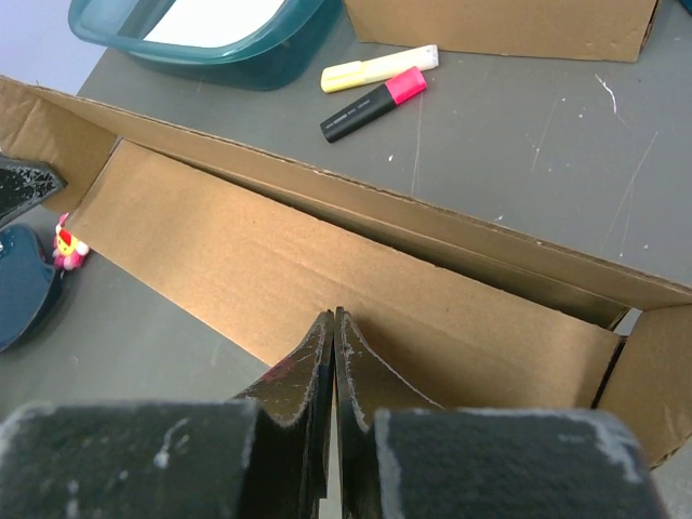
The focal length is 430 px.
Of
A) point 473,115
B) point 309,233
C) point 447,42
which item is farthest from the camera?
point 447,42

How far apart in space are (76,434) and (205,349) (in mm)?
374

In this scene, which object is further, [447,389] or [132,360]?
[132,360]

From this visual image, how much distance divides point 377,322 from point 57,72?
69.8 cm

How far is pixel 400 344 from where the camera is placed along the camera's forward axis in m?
0.14

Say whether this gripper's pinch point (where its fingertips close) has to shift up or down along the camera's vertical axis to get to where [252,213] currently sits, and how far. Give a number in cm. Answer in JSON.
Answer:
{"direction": "up", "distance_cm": 4.2}

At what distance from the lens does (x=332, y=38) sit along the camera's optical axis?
1.521 feet

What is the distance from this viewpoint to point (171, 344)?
0.40 m

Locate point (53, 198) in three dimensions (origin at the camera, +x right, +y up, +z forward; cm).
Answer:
(-15.2, 3.4, 21.7)

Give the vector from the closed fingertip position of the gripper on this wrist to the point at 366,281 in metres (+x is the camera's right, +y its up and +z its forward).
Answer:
(0.011, 0.013, 0.006)

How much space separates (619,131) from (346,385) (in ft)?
1.11

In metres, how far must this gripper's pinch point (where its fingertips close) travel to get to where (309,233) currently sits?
0.04

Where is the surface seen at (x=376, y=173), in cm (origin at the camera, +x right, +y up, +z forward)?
(2.8, 8.1, 38.5)

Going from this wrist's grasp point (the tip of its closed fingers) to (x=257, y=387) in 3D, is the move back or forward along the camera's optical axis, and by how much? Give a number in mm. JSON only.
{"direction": "back", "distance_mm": 65}

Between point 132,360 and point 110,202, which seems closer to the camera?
point 110,202

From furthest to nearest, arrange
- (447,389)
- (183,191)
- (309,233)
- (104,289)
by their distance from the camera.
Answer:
1. (104,289)
2. (183,191)
3. (309,233)
4. (447,389)

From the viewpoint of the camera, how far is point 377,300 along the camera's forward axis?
5.92 inches

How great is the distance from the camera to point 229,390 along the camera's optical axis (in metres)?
0.36

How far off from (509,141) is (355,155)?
137 mm

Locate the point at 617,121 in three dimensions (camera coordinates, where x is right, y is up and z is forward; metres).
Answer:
(0.210, 0.109, 0.324)

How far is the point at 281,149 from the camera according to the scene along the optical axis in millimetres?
435

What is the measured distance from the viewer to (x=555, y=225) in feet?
1.03

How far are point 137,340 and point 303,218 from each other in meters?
0.32

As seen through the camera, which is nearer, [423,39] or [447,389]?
[447,389]

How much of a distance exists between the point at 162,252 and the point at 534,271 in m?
0.16

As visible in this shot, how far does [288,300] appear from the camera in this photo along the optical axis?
16.3 centimetres

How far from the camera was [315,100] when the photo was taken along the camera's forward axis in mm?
442
